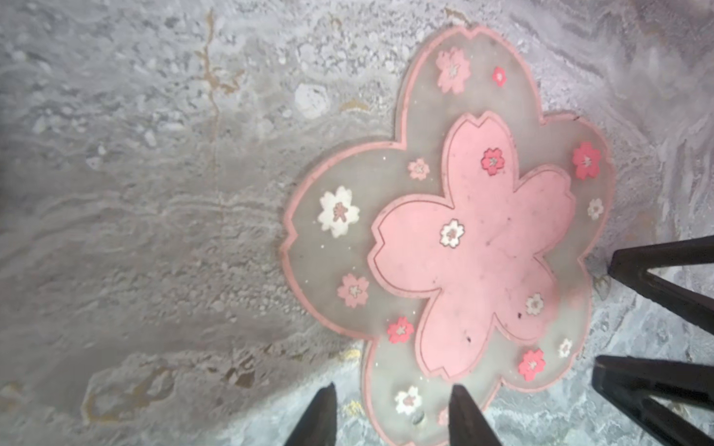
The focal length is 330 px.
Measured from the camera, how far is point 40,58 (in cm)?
8.6

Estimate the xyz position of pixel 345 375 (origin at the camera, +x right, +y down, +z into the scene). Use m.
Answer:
(-0.004, 0.051, 0.121)

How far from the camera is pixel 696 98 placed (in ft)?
0.540

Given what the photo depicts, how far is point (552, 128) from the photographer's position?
0.135 m

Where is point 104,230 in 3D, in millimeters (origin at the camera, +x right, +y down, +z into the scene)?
(-65, 2, 94)

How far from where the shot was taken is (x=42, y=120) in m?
0.087

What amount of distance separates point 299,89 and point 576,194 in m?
0.131

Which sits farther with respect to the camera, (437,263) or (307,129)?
(437,263)

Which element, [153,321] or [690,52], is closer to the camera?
[153,321]

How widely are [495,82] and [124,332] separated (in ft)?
0.474

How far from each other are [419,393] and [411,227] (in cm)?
6.4

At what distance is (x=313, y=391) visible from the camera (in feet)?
0.386

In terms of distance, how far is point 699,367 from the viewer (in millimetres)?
89

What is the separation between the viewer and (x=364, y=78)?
0.108m

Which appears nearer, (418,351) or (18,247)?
(18,247)

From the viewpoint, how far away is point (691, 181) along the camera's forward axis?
0.172 metres

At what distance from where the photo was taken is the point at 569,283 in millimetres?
151

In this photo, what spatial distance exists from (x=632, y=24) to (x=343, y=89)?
15.0 centimetres

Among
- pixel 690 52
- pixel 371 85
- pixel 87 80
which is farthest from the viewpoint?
pixel 690 52

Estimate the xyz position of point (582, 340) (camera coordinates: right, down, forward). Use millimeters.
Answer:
(118, 57, 159)

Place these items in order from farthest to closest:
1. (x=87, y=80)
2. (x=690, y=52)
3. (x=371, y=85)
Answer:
(x=690, y=52) > (x=371, y=85) > (x=87, y=80)

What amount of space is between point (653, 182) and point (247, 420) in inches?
8.60
